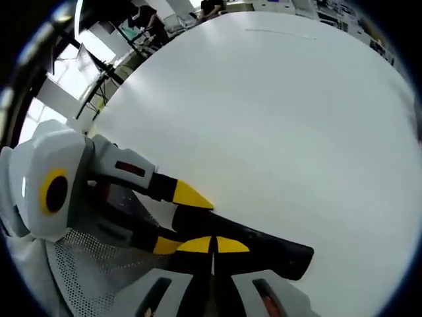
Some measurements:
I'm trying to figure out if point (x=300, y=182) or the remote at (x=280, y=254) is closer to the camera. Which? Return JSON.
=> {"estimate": "remote at (x=280, y=254)"}
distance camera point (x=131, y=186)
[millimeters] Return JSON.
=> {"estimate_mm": 105}
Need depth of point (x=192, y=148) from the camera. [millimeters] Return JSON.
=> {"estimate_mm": 180}
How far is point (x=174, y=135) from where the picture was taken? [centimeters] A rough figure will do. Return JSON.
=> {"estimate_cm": 20}
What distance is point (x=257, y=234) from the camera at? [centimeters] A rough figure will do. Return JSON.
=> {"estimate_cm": 11}
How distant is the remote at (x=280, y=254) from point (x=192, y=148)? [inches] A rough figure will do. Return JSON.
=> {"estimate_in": 6}
